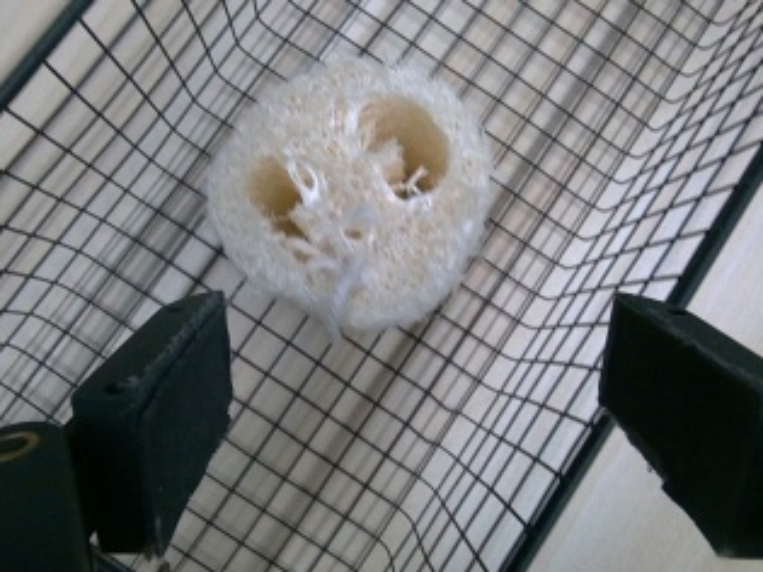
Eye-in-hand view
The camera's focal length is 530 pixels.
The span of the loofah sponge from edge to edge is 2.3 inches.
